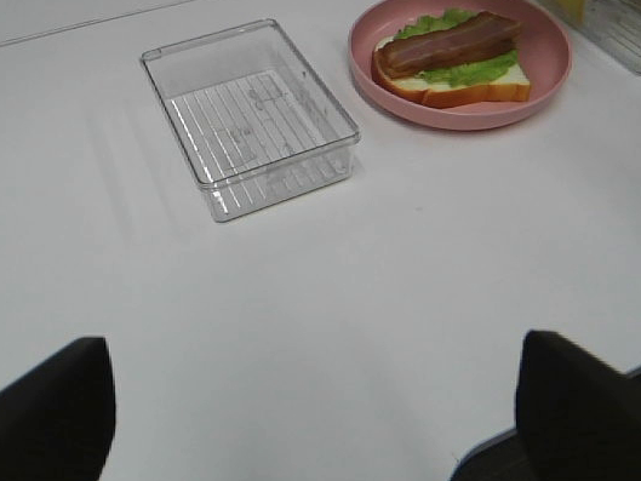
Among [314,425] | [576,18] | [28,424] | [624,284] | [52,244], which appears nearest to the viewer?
[28,424]

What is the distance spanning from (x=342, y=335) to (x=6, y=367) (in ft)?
0.725

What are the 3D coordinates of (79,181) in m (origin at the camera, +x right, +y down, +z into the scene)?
(-0.203, -0.050, 0.503)

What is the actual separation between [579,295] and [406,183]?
0.511 feet

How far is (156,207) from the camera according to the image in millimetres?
482

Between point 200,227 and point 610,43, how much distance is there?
17.37 inches

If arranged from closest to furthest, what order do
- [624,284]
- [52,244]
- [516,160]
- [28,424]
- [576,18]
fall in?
[28,424], [624,284], [52,244], [516,160], [576,18]

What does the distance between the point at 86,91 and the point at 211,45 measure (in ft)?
0.440

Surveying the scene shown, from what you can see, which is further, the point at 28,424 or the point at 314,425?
the point at 314,425

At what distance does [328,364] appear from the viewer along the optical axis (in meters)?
0.392

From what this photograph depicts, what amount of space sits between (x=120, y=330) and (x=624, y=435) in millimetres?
373

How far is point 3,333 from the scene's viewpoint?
0.411m

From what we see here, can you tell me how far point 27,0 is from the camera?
0.691 m

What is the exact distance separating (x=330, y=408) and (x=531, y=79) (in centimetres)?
37.4

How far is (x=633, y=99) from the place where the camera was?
21.86 inches

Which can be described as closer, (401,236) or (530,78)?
(401,236)

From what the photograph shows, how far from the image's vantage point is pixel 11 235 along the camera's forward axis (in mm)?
467

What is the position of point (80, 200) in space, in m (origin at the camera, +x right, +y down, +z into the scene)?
(-0.196, -0.033, 0.489)

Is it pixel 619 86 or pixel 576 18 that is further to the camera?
pixel 576 18

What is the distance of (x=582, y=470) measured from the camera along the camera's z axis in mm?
99

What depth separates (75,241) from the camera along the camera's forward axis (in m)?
0.462

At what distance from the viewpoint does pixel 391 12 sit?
0.622 metres

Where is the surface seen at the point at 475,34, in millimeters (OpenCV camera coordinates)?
(144, -191, 552)
